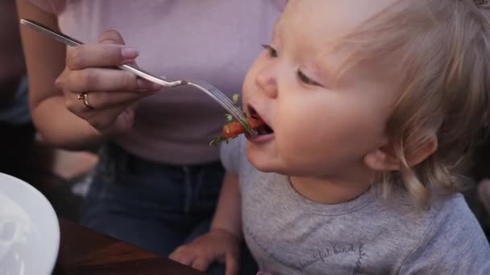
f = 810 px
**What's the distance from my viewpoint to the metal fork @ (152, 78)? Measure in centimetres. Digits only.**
57.9

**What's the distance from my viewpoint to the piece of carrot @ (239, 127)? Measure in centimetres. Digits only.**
56.1

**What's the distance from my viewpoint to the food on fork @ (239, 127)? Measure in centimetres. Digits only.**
56.1

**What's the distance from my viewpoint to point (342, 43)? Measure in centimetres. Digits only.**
52.3

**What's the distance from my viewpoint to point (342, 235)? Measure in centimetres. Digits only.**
60.9

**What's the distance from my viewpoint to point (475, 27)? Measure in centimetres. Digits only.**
54.5

